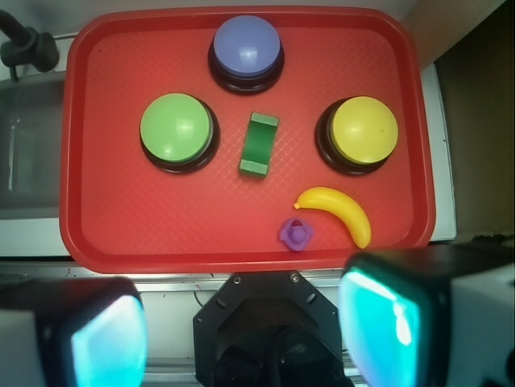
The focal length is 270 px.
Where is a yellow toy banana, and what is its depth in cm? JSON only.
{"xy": [339, 211], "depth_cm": 27.3}
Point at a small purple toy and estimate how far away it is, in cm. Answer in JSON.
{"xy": [297, 234], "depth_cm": 27.0}
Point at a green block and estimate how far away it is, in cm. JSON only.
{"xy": [260, 144], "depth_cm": 28.6}
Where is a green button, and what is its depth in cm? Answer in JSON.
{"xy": [175, 128], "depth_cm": 26.4}
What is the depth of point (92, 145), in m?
0.293
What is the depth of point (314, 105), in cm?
30.4
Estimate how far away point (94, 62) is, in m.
0.301
